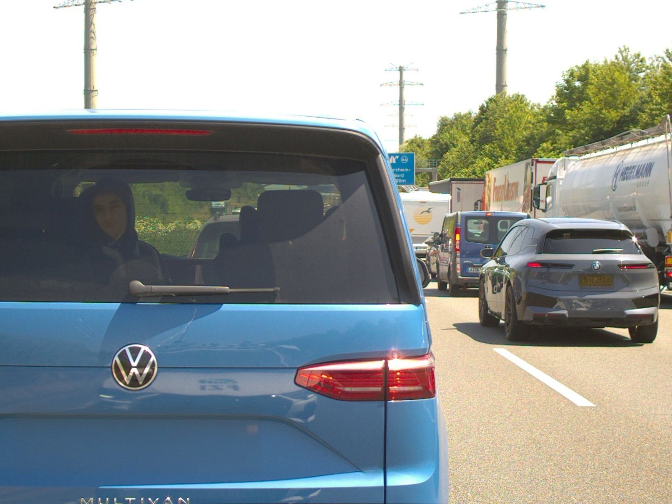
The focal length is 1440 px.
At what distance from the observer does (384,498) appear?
4.13 metres

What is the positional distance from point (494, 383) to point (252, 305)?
10.2 metres

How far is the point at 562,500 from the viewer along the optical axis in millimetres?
8016

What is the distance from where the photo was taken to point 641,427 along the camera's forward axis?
11275 millimetres

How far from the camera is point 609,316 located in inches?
729

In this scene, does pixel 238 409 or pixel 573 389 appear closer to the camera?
pixel 238 409

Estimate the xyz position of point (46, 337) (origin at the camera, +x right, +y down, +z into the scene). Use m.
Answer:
(-0.82, 0.24, 4.07)

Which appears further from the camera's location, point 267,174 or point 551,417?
point 551,417

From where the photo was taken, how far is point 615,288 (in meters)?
18.5

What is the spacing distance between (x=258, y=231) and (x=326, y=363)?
432 millimetres

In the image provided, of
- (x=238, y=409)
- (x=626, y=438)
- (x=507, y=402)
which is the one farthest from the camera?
(x=507, y=402)

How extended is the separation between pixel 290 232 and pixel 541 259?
15181mm

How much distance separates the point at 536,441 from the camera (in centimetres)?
1033

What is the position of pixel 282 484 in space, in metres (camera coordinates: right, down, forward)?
(-0.15, 0.66, 4.08)

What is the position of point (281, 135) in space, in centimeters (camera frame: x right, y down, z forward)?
(-16, -33, 411)

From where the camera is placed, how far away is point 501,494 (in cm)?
823

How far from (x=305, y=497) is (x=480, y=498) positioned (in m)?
4.12

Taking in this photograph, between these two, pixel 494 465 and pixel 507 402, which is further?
pixel 507 402

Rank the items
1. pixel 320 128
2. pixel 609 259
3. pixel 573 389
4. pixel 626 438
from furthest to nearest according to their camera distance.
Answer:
pixel 609 259 > pixel 573 389 > pixel 626 438 > pixel 320 128

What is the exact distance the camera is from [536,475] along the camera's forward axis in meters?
8.95

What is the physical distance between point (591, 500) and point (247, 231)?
4511 mm

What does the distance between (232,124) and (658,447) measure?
21.1ft

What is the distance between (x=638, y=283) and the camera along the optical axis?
60.8 ft
